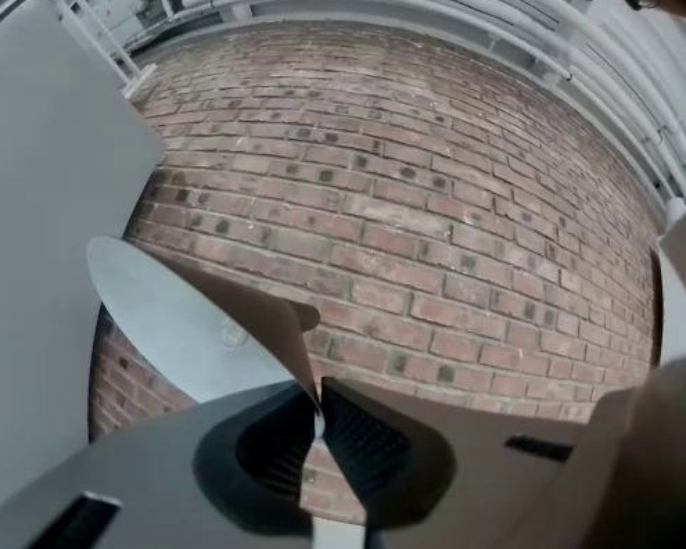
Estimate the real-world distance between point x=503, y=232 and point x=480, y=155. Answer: 8.8 inches
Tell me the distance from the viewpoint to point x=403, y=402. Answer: 3.1 inches
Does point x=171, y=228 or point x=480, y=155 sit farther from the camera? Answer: point x=480, y=155
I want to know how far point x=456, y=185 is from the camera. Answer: 18.2 inches
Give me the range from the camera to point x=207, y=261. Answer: 15.5 inches
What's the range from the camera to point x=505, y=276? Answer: 16.8 inches
